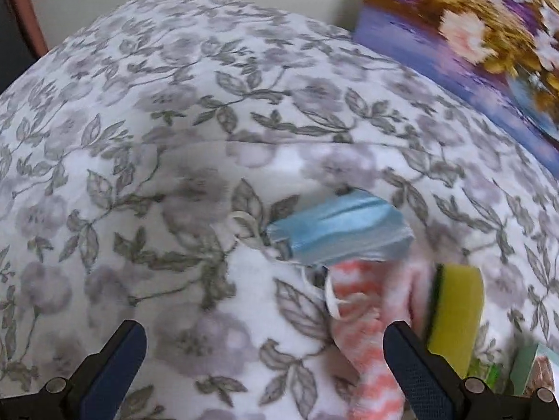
**Question:** How long does the blue face mask seen at <355, 226> measure from end to end?
**Answer:** 10.1 cm

**Question:** Please determine how far apart the floral blanket seen at <79, 211> and the blue face mask seen at <355, 226> are.
**Answer:** 24.7 cm

**Question:** From the camera, how far is the blue face mask seen at <355, 226>?
**Answer:** 20.2 cm

